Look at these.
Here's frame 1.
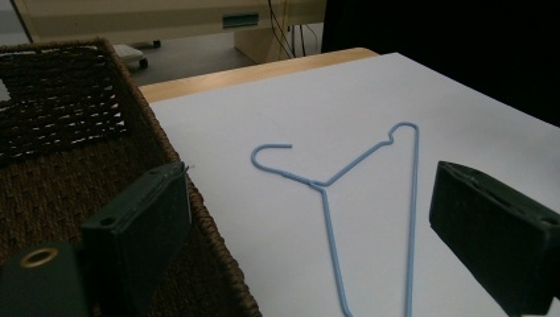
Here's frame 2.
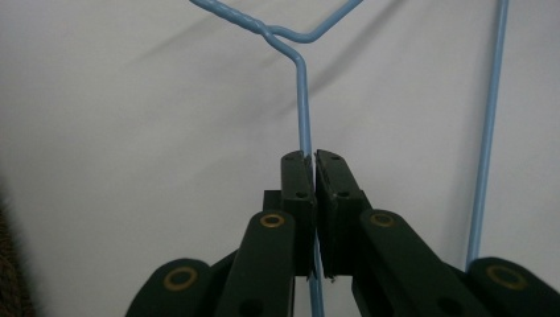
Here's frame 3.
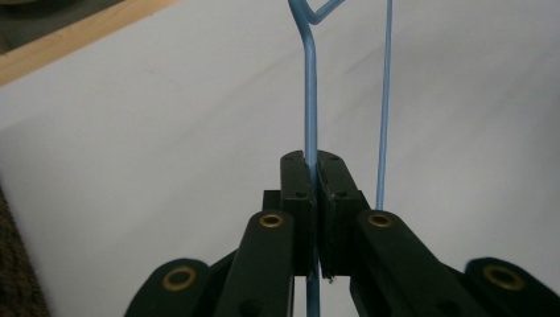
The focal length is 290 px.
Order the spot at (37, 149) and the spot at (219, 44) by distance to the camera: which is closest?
The spot at (37, 149).

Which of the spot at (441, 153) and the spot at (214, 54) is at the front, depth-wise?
The spot at (441, 153).

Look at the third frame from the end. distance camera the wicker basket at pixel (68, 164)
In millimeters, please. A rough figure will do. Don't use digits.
Three hundred twelve millimetres.

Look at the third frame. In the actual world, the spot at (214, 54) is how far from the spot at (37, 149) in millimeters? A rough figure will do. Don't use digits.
Two hundred millimetres.

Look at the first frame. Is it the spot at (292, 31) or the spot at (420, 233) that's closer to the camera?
The spot at (420, 233).

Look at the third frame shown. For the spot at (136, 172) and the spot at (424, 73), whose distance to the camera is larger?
The spot at (424, 73).

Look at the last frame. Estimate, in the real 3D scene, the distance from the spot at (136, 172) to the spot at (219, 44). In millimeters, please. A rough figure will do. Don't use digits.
One hundred seventy-eight millimetres.

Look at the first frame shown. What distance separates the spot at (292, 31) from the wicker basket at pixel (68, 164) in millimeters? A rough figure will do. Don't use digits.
One thousand seven hundred ten millimetres.

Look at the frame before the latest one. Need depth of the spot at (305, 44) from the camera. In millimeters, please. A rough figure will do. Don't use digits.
One hundred sixty-eight millimetres.

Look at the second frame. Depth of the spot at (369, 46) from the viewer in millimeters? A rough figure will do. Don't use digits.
One hundred sixty-four millimetres.

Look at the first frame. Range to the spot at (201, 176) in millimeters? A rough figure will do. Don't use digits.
Three hundred twenty-five millimetres.

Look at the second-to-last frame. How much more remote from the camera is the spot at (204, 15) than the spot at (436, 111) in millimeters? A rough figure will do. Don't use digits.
Twenty-nine millimetres.

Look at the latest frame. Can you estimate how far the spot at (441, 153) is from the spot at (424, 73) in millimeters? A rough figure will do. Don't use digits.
Ninety-nine millimetres.

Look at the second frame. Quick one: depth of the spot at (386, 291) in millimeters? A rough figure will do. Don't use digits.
Fifty-four millimetres.

